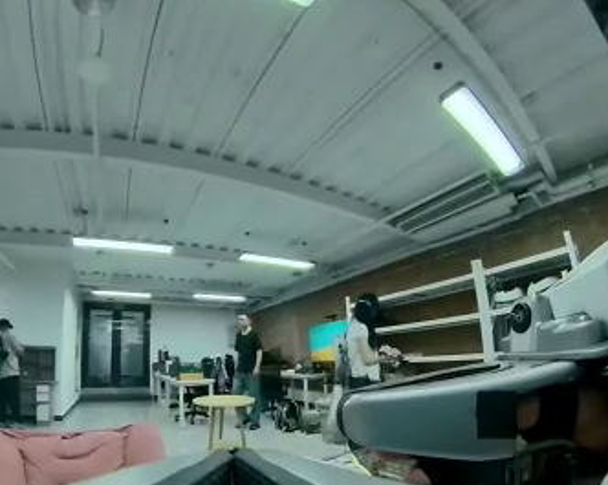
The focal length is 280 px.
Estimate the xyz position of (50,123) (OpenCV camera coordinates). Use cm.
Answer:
(-192.0, -110.4, 166.0)

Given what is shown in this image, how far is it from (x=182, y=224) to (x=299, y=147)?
1980 mm

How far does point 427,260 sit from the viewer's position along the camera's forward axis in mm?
4345

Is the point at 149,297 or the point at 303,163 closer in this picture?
the point at 303,163

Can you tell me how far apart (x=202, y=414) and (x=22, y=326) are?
3591 millimetres

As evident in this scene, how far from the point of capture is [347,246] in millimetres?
4865

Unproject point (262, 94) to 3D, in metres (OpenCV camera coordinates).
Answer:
(-0.264, -1.119, 2.047)

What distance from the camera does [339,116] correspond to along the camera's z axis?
2.36 meters

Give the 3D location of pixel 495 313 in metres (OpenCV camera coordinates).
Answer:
(2.084, 0.653, 2.778)

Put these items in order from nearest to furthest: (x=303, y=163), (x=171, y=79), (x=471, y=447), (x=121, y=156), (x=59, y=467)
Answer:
(x=471, y=447) → (x=59, y=467) → (x=171, y=79) → (x=121, y=156) → (x=303, y=163)

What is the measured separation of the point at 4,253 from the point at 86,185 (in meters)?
2.43

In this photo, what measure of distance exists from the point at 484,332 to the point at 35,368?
250.83 inches

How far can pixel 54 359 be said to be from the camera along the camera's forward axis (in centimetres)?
312.6

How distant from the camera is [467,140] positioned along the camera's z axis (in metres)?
2.68

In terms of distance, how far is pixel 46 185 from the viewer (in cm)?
224.5

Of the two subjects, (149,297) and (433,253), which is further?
(149,297)

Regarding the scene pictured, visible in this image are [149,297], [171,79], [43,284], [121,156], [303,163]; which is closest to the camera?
[171,79]

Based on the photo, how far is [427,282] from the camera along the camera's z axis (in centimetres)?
421.7

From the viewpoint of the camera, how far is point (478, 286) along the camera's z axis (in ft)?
9.67

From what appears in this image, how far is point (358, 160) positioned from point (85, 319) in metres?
5.67

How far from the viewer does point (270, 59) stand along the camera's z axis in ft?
5.88

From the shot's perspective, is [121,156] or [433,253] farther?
[433,253]

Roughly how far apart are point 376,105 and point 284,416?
402.4 cm
